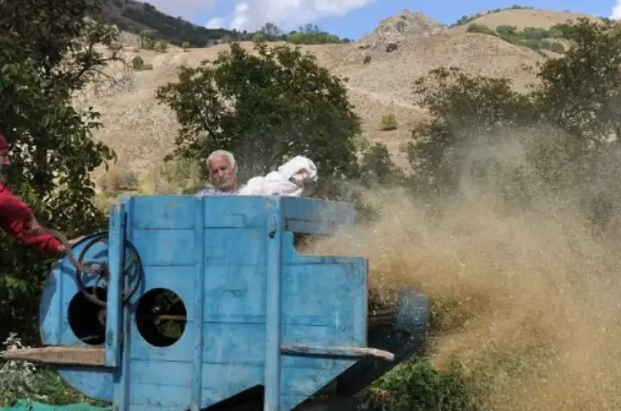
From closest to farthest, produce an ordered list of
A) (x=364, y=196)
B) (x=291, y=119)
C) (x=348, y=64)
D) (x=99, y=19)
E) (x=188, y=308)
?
1. (x=188, y=308)
2. (x=364, y=196)
3. (x=99, y=19)
4. (x=291, y=119)
5. (x=348, y=64)

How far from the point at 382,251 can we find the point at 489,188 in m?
3.79

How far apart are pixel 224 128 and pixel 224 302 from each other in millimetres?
14957

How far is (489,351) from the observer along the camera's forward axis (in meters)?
6.97

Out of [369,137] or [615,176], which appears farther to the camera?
[369,137]

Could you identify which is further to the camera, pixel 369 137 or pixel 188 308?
pixel 369 137

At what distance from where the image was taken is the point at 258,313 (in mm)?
6553

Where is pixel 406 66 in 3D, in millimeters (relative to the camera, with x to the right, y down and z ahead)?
(4367, -6291, 48168)

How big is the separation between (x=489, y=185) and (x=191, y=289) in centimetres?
505

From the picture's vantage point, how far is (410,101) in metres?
44.0

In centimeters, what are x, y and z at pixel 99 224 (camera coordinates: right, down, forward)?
(-208, 19, 1069)

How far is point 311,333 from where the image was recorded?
639 centimetres

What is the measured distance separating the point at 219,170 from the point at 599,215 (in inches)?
173

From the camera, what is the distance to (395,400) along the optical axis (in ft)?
27.9

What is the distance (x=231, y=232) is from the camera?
21.8ft

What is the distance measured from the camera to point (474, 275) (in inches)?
282

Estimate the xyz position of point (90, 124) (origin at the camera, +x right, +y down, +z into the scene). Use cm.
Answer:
(-204, -76, 1010)

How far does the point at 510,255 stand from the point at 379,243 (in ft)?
3.12

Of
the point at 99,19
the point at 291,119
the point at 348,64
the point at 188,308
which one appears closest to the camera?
the point at 188,308

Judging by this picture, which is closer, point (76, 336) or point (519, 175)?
point (76, 336)

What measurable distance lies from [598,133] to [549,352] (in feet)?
33.4

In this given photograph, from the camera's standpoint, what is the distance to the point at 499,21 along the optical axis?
7247 centimetres

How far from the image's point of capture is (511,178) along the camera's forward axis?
10913 millimetres
